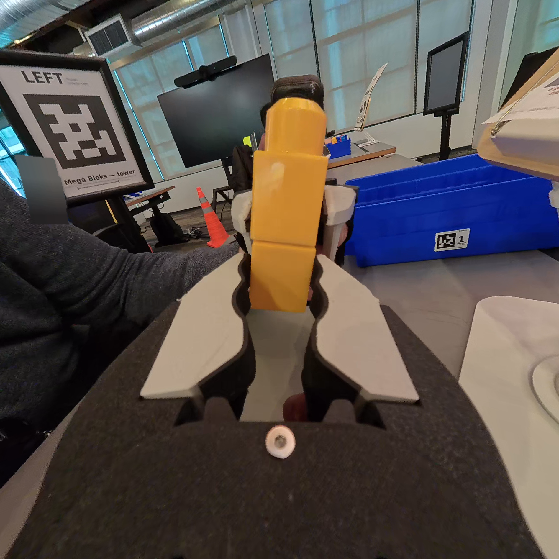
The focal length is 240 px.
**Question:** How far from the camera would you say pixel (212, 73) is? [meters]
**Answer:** About 3.039 m from the camera.

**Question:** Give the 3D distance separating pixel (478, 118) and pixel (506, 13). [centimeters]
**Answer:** They're about 118.7 cm apart.

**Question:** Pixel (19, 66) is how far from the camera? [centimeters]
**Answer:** 50.1 cm from the camera.

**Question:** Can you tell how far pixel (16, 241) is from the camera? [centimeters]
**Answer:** The camera is 28.0 cm from pixel (16, 241).

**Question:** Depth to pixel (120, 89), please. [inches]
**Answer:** It's about 179.1 in away.

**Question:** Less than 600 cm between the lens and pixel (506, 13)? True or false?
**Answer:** true

